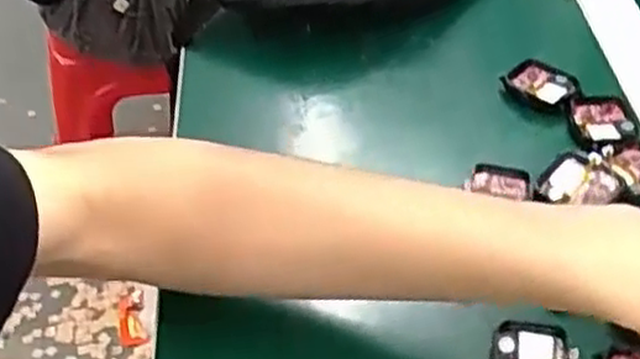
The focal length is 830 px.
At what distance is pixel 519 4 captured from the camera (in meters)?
0.62

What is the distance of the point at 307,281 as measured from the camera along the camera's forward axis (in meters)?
0.38

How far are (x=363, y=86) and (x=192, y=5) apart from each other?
0.449 ft

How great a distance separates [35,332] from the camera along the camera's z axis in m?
1.32

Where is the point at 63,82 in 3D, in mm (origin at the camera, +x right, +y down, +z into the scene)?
(-412, -157, 1325)

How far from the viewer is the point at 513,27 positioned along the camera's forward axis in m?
0.60

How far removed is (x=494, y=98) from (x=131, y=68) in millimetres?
726

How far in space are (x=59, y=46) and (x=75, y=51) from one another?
0.04 meters

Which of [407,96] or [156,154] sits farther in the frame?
[407,96]

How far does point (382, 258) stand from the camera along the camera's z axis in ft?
1.16

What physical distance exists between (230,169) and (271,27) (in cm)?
24.3

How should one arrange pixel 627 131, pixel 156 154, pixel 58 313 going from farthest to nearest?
pixel 58 313 → pixel 627 131 → pixel 156 154

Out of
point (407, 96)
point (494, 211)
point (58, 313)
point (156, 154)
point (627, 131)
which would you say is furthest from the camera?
point (58, 313)

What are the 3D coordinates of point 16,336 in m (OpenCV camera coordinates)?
(-0.496, 0.256, 1.325)

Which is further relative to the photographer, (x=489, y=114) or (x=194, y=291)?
(x=489, y=114)

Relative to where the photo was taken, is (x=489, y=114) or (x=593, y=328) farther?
(x=489, y=114)

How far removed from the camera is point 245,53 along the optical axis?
0.60 meters

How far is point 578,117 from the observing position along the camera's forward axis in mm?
531

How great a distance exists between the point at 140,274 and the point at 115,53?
0.82m

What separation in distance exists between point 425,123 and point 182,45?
0.20 metres

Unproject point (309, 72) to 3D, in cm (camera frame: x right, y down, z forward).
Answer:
(-0.8, -7.5, 59.1)

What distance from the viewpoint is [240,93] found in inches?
24.19

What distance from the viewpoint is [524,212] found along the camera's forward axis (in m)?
0.36
